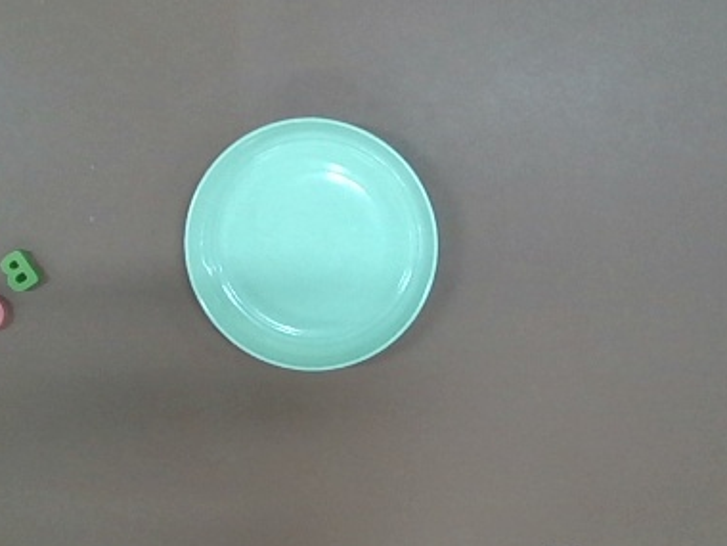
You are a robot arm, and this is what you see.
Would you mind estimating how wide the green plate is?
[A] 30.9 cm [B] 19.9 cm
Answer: [B]
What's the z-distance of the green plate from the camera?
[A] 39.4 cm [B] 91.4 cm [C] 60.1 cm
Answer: [C]
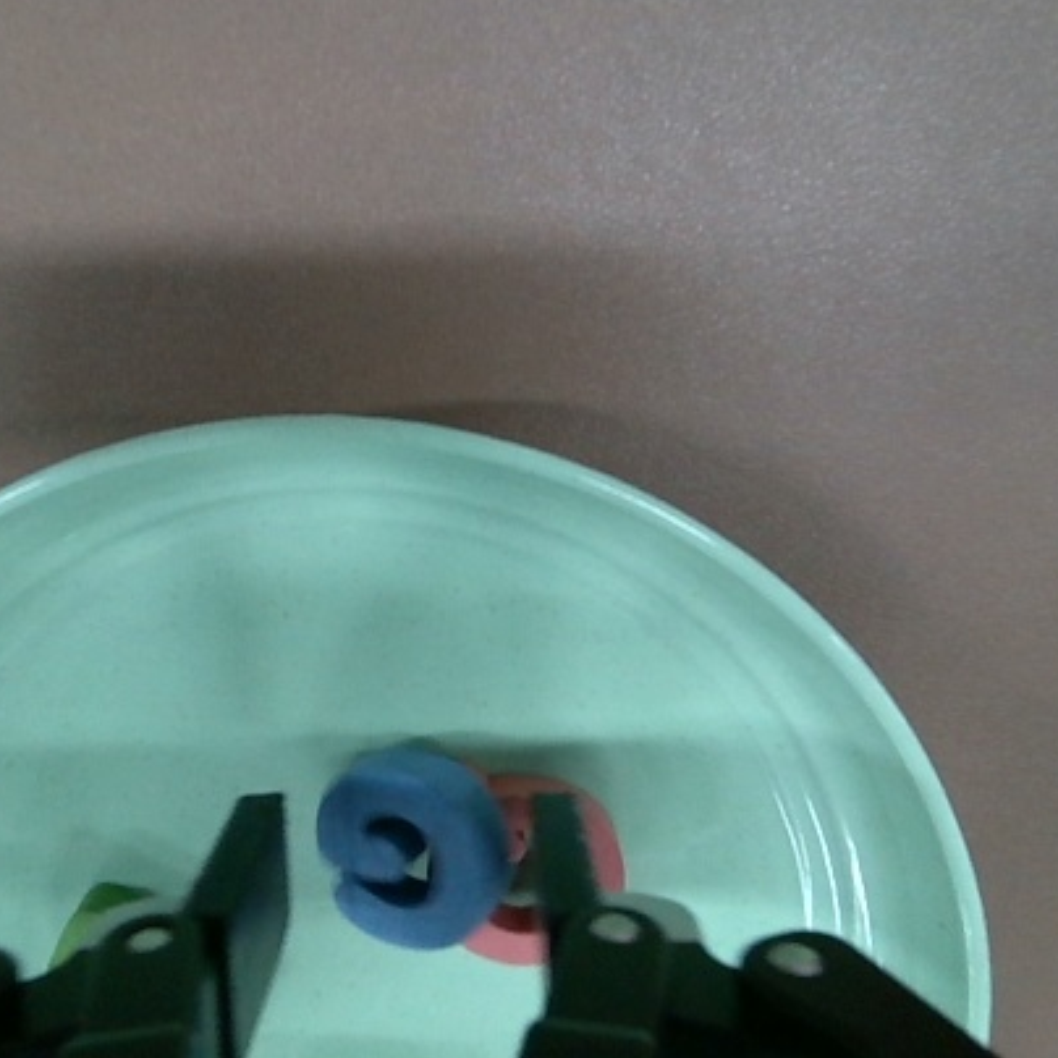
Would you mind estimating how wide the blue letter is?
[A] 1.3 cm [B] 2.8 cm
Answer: [B]
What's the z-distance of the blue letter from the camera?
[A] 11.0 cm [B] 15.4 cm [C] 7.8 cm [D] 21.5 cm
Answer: [B]
